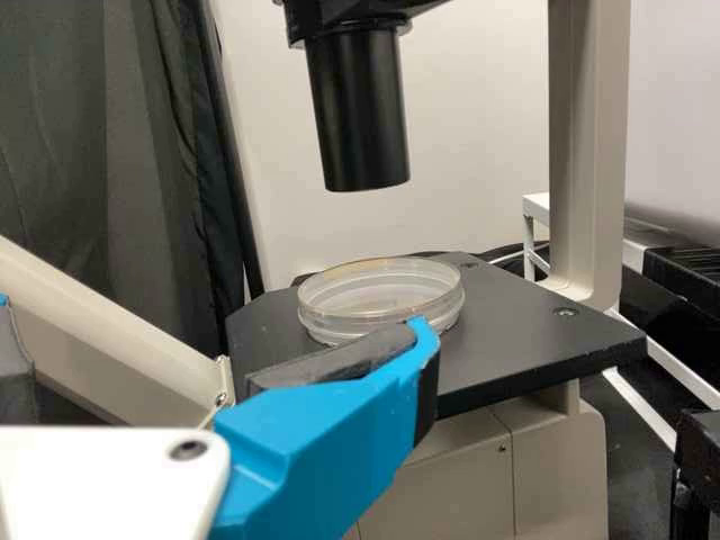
Less than 16 cm from the camera: is that where the round dish at column 383, row 294 is? Yes or no? no
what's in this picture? A blue and black gripper is next to a clear round dish on a dark microscope stage, with a black cylinder overhead and a dark curtain behind.
Need depth of the spot at column 433, row 89 from the camera. 86.1 cm
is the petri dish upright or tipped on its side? It's sitting flat, not tipped on its side.
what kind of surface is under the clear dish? A flat black microscope stage.
